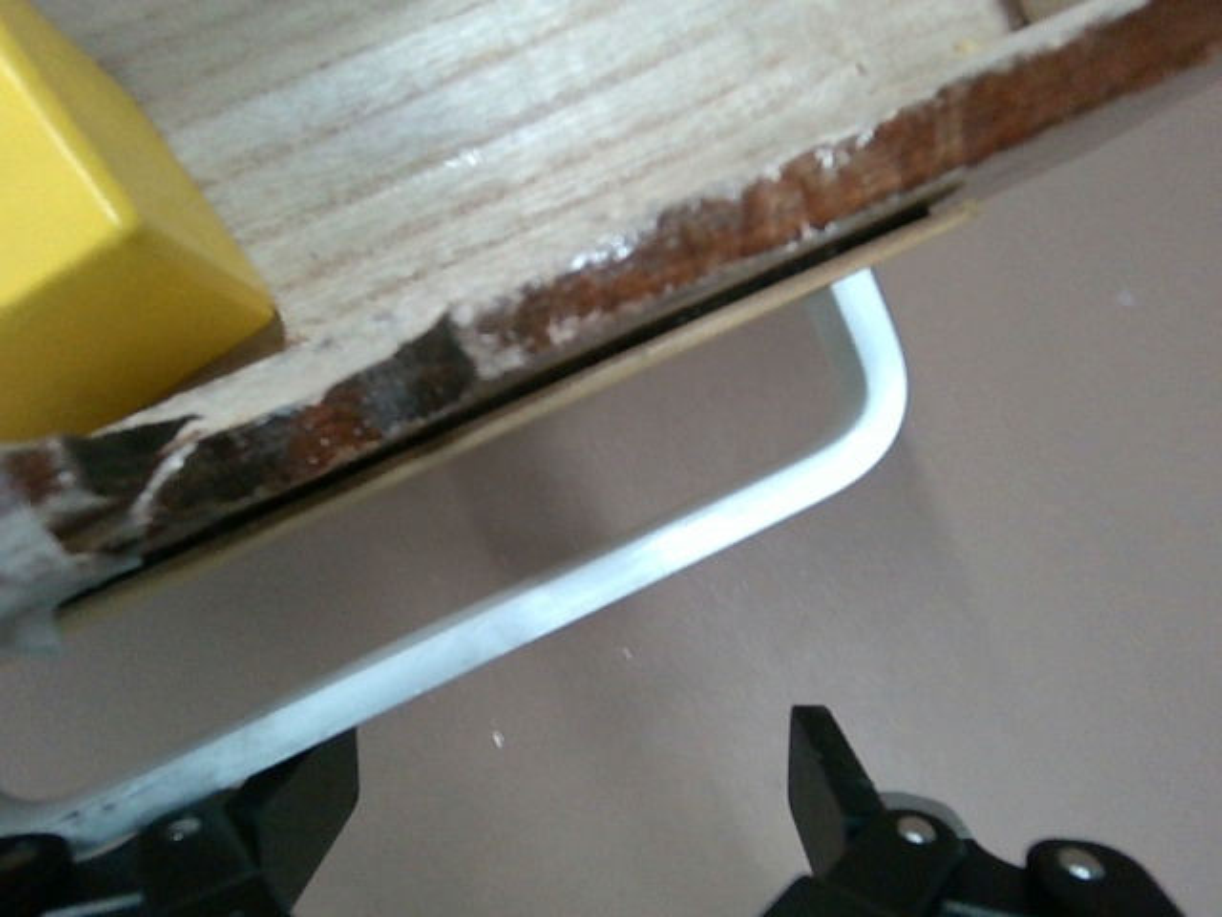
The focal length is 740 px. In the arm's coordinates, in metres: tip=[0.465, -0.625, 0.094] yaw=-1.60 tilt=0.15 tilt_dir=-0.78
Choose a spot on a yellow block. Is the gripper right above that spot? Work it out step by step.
Yellow block: at (128, 287)
Spot straight below the gripper: (561, 647)
Error right in the picture ~ -0.077 m
Error up in the picture ~ 0.095 m
Picture right, in the arm's axes = (cos(yaw), sin(yaw)) = (cos(-1.60), sin(-1.60)) = (-0.029, -1.000)
Picture up, in the arm's axes = (-sin(yaw), cos(yaw)) = (1.000, -0.029)
Move = error right * picture right + error up * picture up = -0.077 * (-0.029, -1.000) + 0.095 * (1.000, -0.029) = (0.097, 0.074) m
New position = tip + move = (0.465, -0.625) + (0.097, 0.074) = (0.562, -0.551) m
Length of the move = sqrt(0.097**2 + 0.074**2) = 0.122 m
Lined up (within 0.02 m)? 0.122 >= 0.02, so no
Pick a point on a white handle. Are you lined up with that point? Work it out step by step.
White handle: at (854, 329)
Spot straight below the gripper: (561, 647)
Error right in the picture ~ 0.050 m
Error up in the picture ~ 0.084 m
Picture right, in the arm's axes = (cos(yaw), sin(yaw)) = (cos(-1.60), sin(-1.60)) = (-0.029, -1.000)
Picture up, in the arm's axes = (-sin(yaw), cos(yaw)) = (1.000, -0.029)
Move = error right * picture right + error up * picture up = 0.050 * (-0.029, -1.000) + 0.084 * (1.000, -0.029) = (0.083, -0.052) m
New position = tip + move = (0.465, -0.625) + (0.083, -0.052) = (0.548, -0.677) m
Length of the move = sqrt(0.083**2 + (-0.052)**2) = 0.098 m
Lined up (within 0.02 m)? 0.098 >= 0.02, so no
